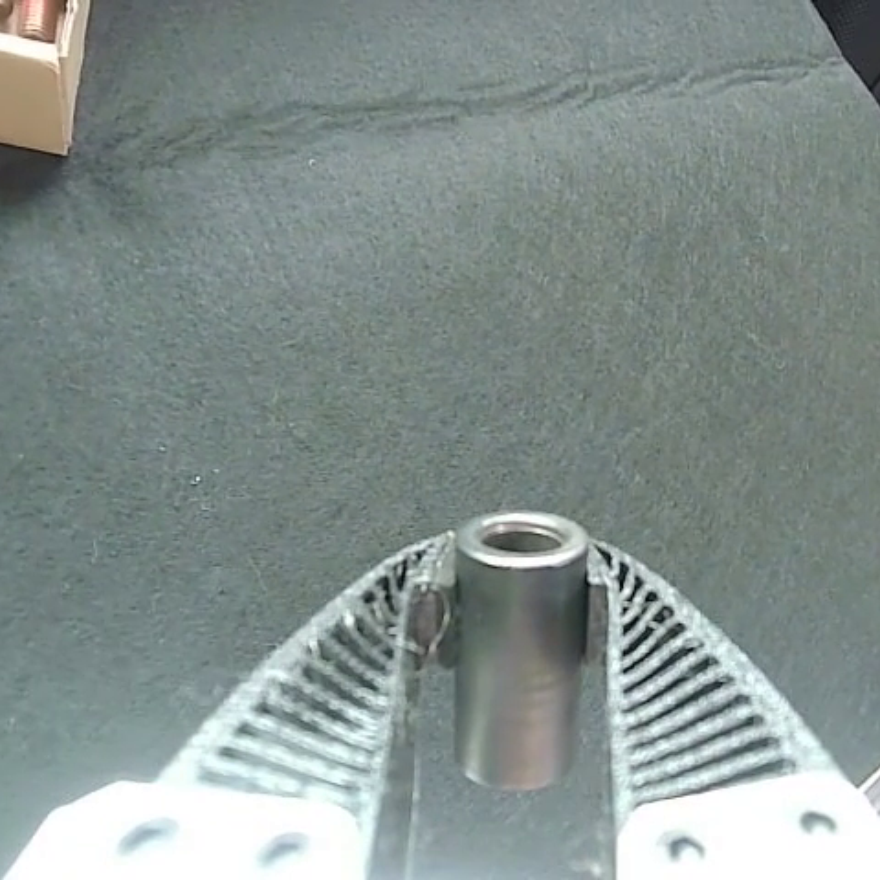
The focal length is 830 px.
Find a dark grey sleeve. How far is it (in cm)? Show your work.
Location: (519, 660)
Opposite edges: (513, 789), (524, 513)
Size in the image = √((524 − 513)² + (789 − 513)²) = 276 px
Real size ≈ 4.3 cm
Depth = focal length × real size ÷ size in the image = 830 × 4.3 ÷ 276 = 12.9 cm
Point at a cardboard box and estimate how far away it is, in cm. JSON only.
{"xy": [15, 83], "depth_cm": 23.5}
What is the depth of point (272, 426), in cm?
26.2
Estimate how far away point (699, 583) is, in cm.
31.8
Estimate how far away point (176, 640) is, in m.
0.228
